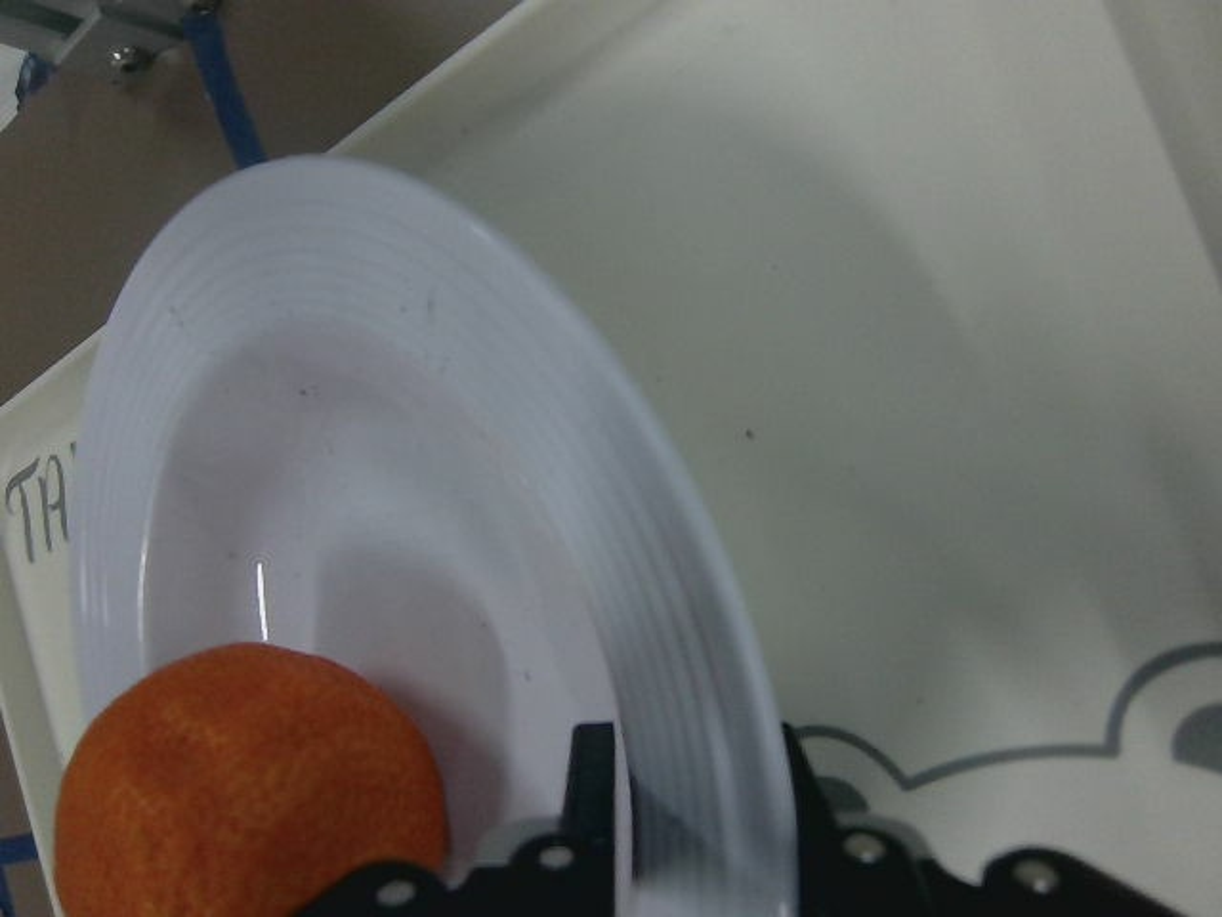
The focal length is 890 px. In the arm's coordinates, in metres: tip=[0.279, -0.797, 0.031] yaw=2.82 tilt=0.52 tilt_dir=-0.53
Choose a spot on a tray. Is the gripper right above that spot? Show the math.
Tray: at (953, 346)
Where the gripper would land: (681, 780)
Gap right in the image: about 0.045 m
Gap up in the image: about 0.077 m
Image right, in the arm's axes = (cos(yaw), sin(yaw)) = (cos(2.82), sin(2.82)) = (-0.949, 0.316)
Image up, in the arm's axes = (-sin(yaw), cos(yaw)) = (-0.316, -0.949)
Move = gap right * image right + gap up * image up = 0.045 * (-0.949, 0.316) + 0.077 * (-0.316, -0.949) = (-0.067, -0.059) m
New position = tip + move = (0.279, -0.797) + (-0.067, -0.059) = (0.212, -0.856) m
Length of the move = sqrt((-0.067)^2 + (-0.059)^2) = 0.089 m
Lined up (within 0.02 m)? 0.089 >= 0.02, so no
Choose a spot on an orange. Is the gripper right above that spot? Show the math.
Orange: at (247, 782)
Where the gripper would land: (681, 780)
Gap right in the image: about -0.071 m
Gap up in the image: about -0.001 m
Image right, in the arm's axes = (cos(yaw), sin(yaw)) = (cos(2.82), sin(2.82)) = (-0.949, 0.316)
Image up, in the arm's axes = (-sin(yaw), cos(yaw)) = (-0.316, -0.949)
Move = gap right * image right + gap up * image up = -0.071 * (-0.949, 0.316) + (-0.001) * (-0.316, -0.949) = (0.068, -0.021) m
New position = tip + move = (0.279, -0.797) + (0.068, -0.021) = (0.347, -0.818) m
Length of the move = sqrt(0.068^2 + (-0.021)^2) = 0.071 m
Lined up (within 0.02 m)? 0.071 >= 0.02, so no
